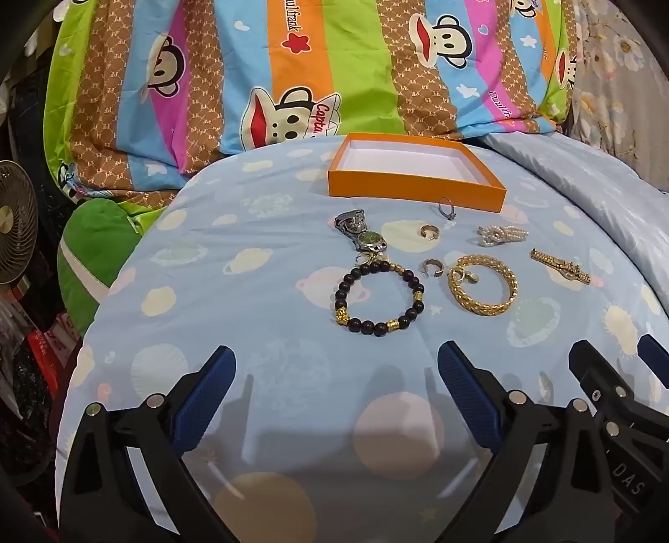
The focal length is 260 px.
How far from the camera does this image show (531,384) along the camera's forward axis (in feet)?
0.371

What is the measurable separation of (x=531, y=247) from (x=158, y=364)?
13.31 inches

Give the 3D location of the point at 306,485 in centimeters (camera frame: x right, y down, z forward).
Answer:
(-1.3, 10.3, 9.1)

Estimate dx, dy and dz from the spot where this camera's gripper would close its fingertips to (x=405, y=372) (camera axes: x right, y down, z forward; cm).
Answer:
(4.1, 2.2, 0.3)

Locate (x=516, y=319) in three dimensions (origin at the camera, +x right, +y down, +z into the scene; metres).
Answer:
(0.131, 0.035, 0.149)

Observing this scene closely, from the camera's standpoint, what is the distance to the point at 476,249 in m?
0.206

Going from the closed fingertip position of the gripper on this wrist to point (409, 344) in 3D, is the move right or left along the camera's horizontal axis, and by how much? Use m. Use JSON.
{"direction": "right", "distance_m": 0.045}

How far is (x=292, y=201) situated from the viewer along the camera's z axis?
0.282m

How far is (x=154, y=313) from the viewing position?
0.170m

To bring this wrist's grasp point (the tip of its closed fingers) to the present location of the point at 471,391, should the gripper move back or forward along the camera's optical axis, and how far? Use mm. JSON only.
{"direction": "back", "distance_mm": 55}

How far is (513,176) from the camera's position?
345 millimetres

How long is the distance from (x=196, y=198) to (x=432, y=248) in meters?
0.313

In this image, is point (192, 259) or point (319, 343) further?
point (192, 259)

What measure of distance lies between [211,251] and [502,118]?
0.721 m

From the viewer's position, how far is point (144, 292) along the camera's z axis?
0.189 meters

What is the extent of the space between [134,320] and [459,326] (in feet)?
0.817

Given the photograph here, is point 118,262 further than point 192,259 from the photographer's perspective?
Yes

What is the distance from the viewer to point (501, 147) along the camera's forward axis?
1.421ft

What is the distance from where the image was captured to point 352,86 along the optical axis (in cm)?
44.7

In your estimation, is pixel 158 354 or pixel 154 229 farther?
pixel 154 229

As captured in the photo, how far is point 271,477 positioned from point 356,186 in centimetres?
26.6

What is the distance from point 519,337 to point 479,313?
3.5 centimetres

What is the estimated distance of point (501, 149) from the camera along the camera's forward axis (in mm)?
433

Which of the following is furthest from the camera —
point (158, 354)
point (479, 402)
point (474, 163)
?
point (474, 163)

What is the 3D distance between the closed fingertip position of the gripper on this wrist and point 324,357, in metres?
0.022

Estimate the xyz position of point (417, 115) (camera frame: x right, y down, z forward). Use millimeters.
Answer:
(185, -346, 475)

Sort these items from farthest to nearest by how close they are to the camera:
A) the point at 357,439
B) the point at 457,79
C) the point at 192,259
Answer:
the point at 457,79 → the point at 192,259 → the point at 357,439
